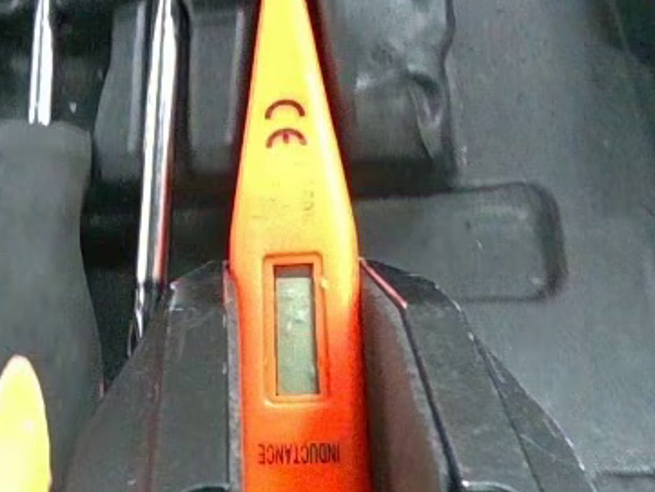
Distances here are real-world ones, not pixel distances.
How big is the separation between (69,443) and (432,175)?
0.065m

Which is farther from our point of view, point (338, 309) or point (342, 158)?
point (342, 158)

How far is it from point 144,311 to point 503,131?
6.5 cm

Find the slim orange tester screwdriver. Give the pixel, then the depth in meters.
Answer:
(289,262), 0.087 meters

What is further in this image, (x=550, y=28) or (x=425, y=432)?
(x=550, y=28)

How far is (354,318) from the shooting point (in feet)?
0.283

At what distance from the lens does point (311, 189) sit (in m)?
0.090

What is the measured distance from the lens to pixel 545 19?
12.7cm

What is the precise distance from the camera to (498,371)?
74 millimetres

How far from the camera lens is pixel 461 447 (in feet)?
0.209

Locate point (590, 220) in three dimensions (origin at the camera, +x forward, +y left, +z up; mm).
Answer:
(117, -40, 4)

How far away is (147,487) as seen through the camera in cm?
5.8

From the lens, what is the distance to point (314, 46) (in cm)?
11.0

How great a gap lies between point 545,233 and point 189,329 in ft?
0.209

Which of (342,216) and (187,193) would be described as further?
(187,193)

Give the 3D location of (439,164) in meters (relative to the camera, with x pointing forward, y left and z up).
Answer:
(0.109, -0.016, 0.012)

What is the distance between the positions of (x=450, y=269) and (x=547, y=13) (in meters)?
0.048

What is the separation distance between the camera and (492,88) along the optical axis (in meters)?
0.123
